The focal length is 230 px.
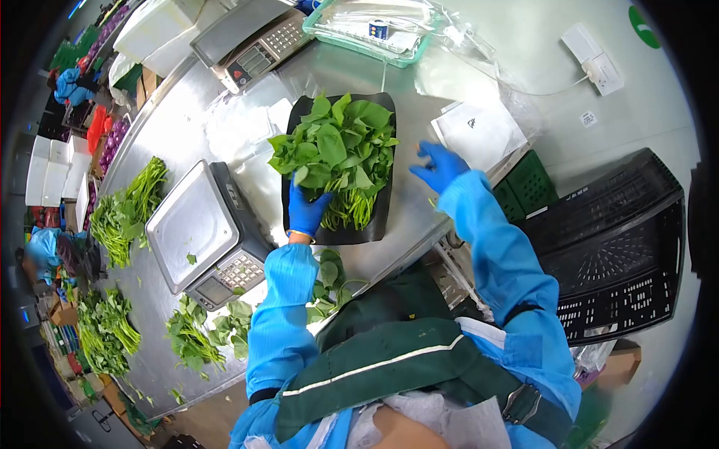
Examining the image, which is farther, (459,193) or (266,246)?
(266,246)

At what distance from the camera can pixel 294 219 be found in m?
0.433

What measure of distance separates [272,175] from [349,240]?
0.262 m

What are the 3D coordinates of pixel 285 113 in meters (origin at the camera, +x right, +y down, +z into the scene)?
(-0.184, -0.283, 0.533)

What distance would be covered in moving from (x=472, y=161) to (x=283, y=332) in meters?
0.577

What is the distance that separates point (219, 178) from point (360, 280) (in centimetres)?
43.9

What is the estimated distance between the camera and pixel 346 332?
358mm

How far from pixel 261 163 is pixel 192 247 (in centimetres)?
29.3

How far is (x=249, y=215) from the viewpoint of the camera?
52.6cm

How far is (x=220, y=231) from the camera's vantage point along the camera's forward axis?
0.467 m

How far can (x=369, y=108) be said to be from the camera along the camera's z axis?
424 millimetres

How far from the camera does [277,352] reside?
0.296 meters

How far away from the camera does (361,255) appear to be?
1.866 feet

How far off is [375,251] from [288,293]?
26.3 cm

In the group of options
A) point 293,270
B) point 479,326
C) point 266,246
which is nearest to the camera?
point 479,326

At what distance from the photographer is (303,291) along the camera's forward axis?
14.59 inches

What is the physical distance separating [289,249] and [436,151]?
12.10 inches

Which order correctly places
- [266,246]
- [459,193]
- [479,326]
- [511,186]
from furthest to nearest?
1. [511,186]
2. [266,246]
3. [459,193]
4. [479,326]

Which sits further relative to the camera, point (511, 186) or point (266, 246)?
point (511, 186)

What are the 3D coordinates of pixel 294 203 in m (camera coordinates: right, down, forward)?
(-0.123, -0.035, 0.443)

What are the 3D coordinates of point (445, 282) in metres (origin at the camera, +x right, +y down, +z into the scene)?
(0.539, 0.368, 1.279)

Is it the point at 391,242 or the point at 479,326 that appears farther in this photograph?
the point at 391,242

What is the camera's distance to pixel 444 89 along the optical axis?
0.529 meters
